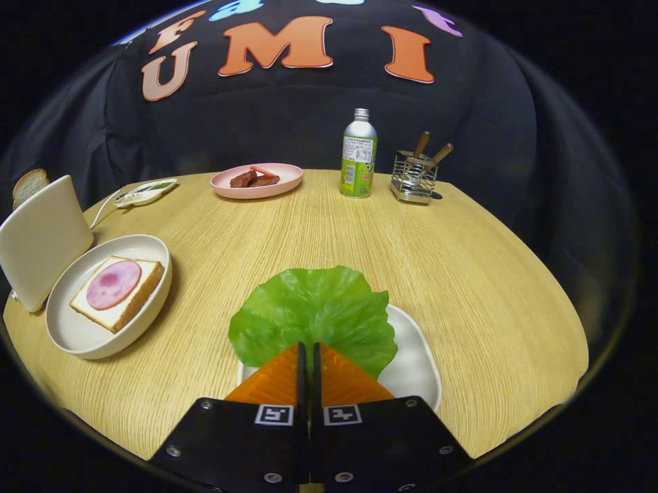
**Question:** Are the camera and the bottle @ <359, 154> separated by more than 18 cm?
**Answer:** Yes

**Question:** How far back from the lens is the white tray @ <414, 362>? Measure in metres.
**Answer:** Looks like 0.148 m.

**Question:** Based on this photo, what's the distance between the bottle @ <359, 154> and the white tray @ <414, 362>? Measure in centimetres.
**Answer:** Just about 37.6 cm.

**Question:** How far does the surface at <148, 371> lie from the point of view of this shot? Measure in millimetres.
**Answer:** Roughly 111 mm.

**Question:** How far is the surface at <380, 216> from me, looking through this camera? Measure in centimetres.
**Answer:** The camera is 38.3 cm from the surface at <380, 216>.

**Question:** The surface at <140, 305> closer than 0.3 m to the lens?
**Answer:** Yes

